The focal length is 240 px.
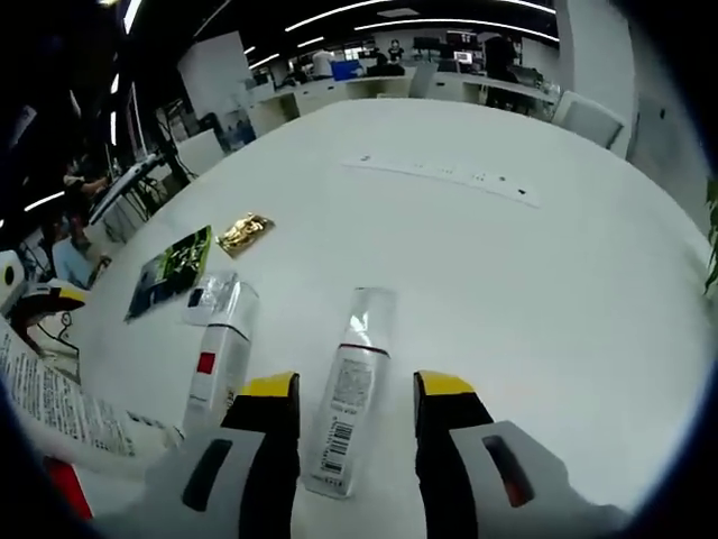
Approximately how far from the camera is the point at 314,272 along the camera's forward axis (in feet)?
0.664

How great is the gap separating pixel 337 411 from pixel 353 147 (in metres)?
0.402

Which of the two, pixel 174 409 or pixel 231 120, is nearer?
pixel 174 409

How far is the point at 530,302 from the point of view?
0.472 ft

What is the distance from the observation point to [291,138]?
1.701 ft

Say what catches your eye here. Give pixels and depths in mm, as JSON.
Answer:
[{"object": "white tabletop", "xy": [539, 281], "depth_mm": 153}]

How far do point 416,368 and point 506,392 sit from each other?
62 mm

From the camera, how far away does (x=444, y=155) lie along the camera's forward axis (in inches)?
12.43

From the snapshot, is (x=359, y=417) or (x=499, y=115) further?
(x=499, y=115)

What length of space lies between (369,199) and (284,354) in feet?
0.614

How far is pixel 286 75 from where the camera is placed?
3.251 metres

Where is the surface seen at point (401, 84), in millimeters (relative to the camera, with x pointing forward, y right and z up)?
(1872, 469, 1910)

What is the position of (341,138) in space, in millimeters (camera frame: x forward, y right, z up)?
(435, -29, 269)

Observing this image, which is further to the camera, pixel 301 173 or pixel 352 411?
pixel 301 173

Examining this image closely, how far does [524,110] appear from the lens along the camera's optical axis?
1.762 metres

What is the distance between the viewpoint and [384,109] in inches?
23.10

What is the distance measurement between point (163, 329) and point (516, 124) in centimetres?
81.5

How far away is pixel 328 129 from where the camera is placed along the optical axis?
0.507 m
